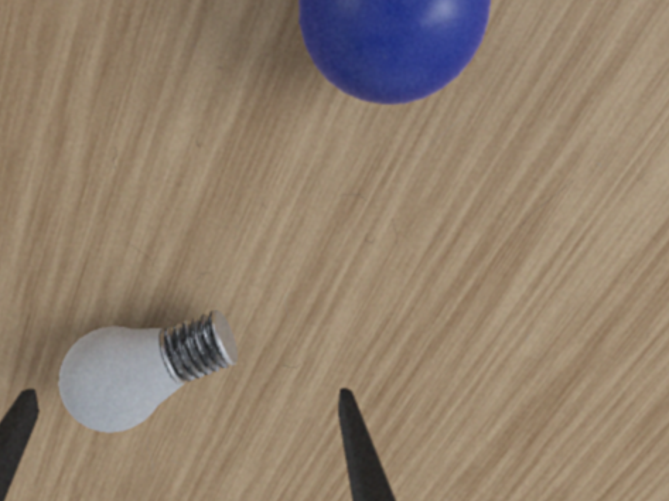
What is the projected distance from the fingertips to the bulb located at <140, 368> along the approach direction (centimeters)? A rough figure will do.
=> Looks like 3 cm.
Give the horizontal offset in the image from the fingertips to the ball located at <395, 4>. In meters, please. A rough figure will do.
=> 0.04 m right, more or less.
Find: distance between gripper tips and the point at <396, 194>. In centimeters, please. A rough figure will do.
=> My estimate: 8 cm.
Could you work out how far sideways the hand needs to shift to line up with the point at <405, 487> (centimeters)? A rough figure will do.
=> 7 cm right, approximately.
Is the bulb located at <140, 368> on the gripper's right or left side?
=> Hmm, left.
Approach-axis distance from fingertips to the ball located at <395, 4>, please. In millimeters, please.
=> Close to 10 mm.
